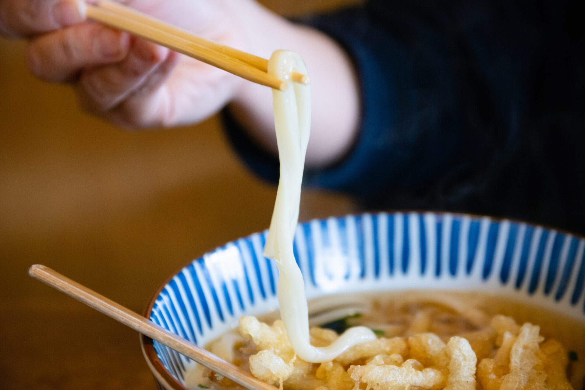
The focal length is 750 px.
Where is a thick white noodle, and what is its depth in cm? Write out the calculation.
Pixel: (288, 211)
Edges: (281, 50), (309, 361)
Size in the image = sqrt((309 - 281)^2 + (361 - 50)^2) = 312 px
True size ≈ 12.5 cm
Depth = focal length * true size / size in the image = 750 * 12.5 / 312 = 30.0 cm
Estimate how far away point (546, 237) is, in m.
0.36
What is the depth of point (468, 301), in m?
0.38
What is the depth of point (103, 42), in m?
0.35
